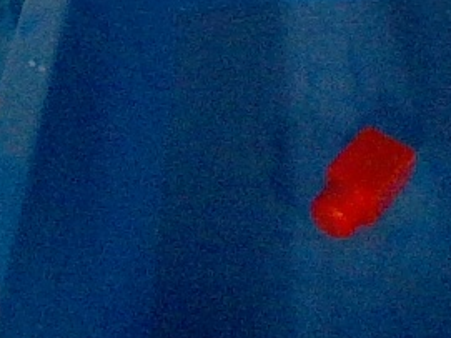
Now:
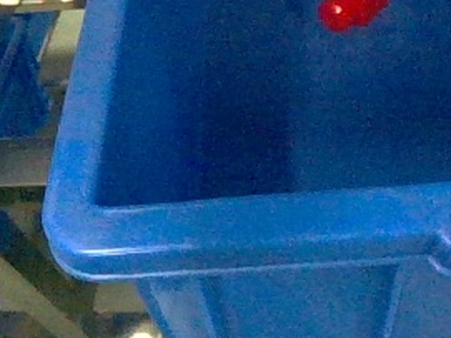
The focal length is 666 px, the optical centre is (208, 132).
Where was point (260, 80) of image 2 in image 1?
[225, 304]
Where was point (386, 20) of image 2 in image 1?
[399, 211]
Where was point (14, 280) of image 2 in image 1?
out of view
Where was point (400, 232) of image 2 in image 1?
out of view
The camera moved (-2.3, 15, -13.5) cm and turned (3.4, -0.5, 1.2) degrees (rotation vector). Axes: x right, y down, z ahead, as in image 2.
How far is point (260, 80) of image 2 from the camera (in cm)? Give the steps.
Match in image 1: (225, 304)
Lens distortion: small
Without the rotation = (225, 304) rotated by (-3.4, 0.5, -1.2) degrees = (235, 346)
Parallax in y = 346 - 80 = 266 px
Pixels from centre = 346 - 132 = 214 px
Depth = (focal length * move down - pixels from centre * move ahead) / parallax = (666 * 15 - 214 * (-13.5)) / 266 = (9990 - (-2889)) / 266 = 12879 / 266 = 48.4 cm
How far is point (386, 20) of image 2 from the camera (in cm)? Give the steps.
Match in image 1: (399, 211)
Lens distortion: small
Without the rotation = (399, 211) rotated by (-3.4, 0.5, -1.2) degrees = (409, 248)
Parallax in y = 248 - 20 = 228 px
Pixels from centre = 248 - 132 = 116 px
Depth = (focal length * move down - pixels from centre * move ahead) / parallax = (666 * 15 - 116 * (-13.5)) / 228 = (9990 - (-1566)) / 228 = 11556 / 228 = 50.7 cm
